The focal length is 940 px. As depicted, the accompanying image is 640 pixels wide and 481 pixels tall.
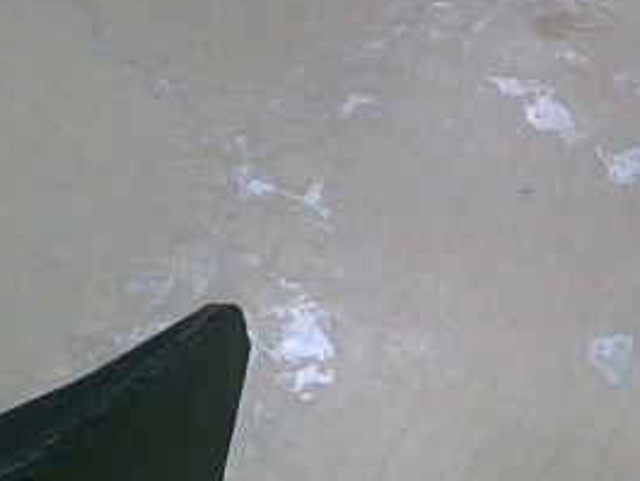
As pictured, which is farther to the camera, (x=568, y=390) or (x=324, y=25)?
(x=324, y=25)

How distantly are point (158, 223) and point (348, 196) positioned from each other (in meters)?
0.073

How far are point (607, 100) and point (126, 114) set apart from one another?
7.27 inches

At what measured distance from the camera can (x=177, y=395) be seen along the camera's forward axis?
122 mm

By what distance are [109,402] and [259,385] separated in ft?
0.807

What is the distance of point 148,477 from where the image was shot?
113 millimetres

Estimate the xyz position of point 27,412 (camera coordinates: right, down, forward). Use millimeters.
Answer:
(-29, 17, 106)

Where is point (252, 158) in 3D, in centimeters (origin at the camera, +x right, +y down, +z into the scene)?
(-2.4, -3.1, 36.5)

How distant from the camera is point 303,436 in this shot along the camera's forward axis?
0.343 m

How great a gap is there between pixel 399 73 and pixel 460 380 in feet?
0.384

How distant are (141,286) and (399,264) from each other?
0.096 metres

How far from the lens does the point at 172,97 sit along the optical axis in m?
0.378

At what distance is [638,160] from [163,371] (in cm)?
25.3

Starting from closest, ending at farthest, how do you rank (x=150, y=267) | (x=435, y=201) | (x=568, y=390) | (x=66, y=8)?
(x=568, y=390)
(x=435, y=201)
(x=150, y=267)
(x=66, y=8)

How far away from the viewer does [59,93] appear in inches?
15.37

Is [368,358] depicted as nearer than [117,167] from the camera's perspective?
Yes

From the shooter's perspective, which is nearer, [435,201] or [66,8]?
[435,201]

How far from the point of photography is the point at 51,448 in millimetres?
94

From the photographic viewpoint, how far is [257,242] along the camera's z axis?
0.359m

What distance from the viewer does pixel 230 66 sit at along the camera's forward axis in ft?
1.228

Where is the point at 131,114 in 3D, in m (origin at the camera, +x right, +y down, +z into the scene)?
(-0.071, -0.049, 0.381)

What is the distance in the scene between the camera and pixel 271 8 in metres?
0.375

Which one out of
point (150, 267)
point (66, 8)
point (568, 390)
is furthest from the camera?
point (66, 8)
